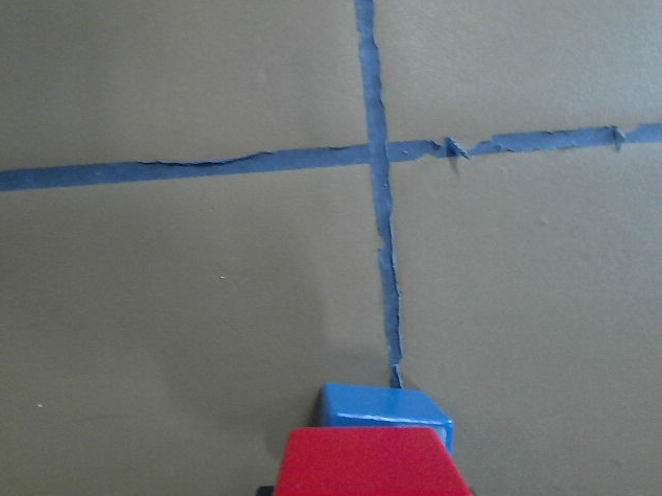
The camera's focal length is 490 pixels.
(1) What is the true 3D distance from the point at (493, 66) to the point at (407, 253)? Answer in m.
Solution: 0.106 m
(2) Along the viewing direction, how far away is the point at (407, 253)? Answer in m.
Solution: 0.240 m
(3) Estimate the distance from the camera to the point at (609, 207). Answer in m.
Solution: 0.249 m
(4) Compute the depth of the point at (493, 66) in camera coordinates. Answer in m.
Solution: 0.249 m
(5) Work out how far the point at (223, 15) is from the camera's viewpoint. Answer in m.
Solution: 0.240 m
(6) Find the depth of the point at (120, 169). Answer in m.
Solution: 0.232 m
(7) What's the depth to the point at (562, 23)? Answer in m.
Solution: 0.253 m
